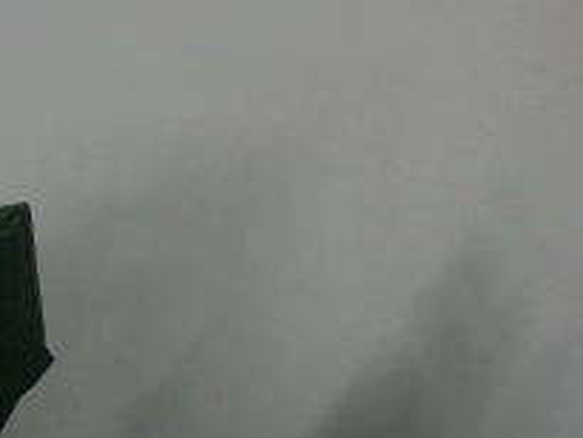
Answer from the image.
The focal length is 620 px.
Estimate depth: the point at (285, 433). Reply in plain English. Estimated at 0.128 m.
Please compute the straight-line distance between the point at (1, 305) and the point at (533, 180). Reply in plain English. I'd say 0.137 m.
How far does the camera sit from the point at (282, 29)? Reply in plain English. 0.180 m from the camera.
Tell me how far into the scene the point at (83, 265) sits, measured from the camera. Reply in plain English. The depth is 0.138 m.
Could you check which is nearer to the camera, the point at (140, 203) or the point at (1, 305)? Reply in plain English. The point at (1, 305) sits closer.
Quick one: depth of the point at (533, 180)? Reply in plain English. Around 0.167 m.
